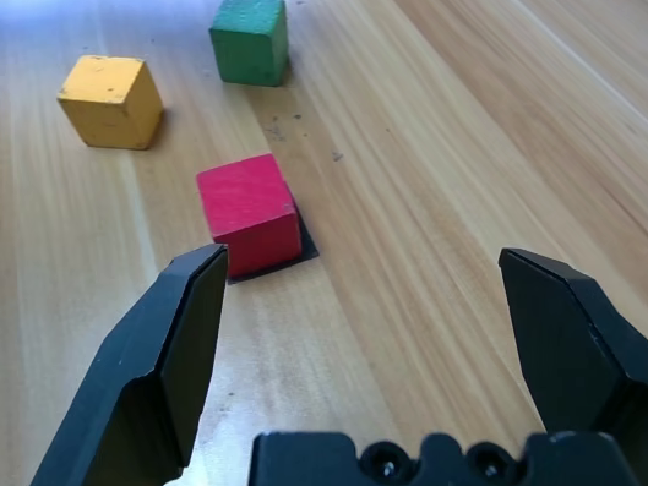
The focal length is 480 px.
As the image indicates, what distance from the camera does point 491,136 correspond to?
0.968 ft

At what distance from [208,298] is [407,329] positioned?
140mm

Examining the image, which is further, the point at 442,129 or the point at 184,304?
the point at 442,129

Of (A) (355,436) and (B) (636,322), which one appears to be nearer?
(A) (355,436)

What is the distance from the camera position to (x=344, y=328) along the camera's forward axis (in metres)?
0.232

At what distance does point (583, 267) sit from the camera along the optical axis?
0.808 feet

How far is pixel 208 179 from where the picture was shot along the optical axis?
234 millimetres

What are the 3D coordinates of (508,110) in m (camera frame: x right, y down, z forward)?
(0.118, -0.084, 0.306)

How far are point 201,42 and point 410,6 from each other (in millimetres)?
161

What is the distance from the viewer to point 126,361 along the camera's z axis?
3.19 inches

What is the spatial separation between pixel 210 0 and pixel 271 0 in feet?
0.323

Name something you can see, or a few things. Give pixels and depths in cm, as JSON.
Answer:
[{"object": "red block", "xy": [248, 207], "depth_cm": 22.3}]

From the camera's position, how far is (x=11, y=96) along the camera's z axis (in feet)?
1.063

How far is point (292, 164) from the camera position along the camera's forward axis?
28.7 cm

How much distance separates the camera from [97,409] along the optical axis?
73mm

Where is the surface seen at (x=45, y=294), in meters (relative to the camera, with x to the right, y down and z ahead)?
(-0.141, 0.026, 0.244)

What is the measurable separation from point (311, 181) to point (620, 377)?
216mm

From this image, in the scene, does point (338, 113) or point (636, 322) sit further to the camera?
point (338, 113)
